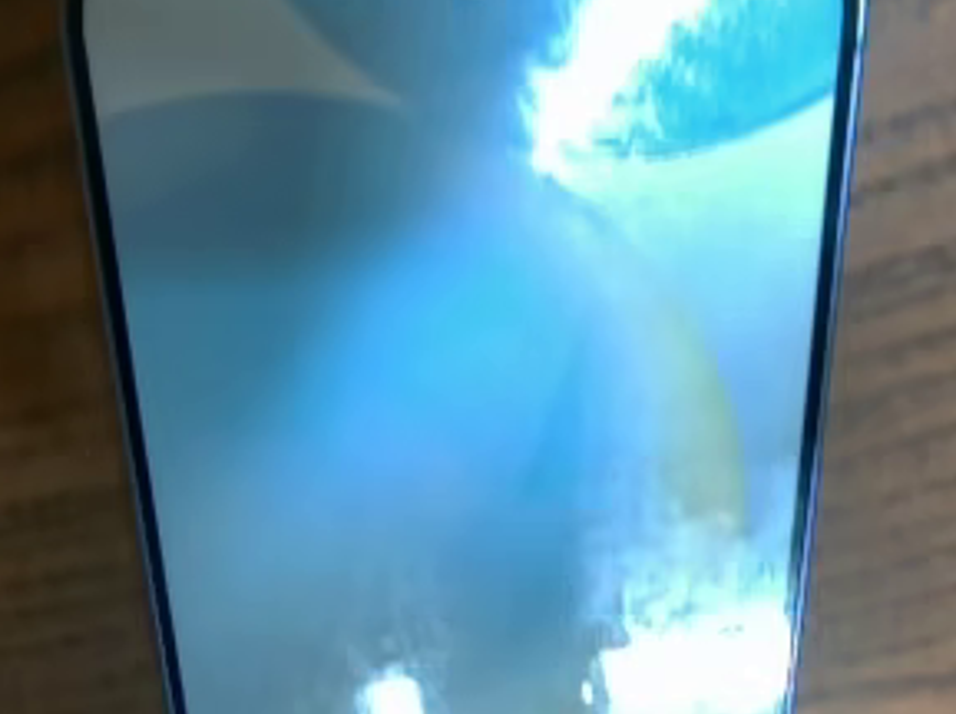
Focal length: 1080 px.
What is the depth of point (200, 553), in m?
0.12
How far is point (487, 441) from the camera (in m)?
0.12
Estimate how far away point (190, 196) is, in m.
0.10
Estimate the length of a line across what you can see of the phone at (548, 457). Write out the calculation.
Actual size ≈ 7.4 cm
Endpoints: (133, 457), (815, 457)
Size in pixels = 815 - 133 = 682 px
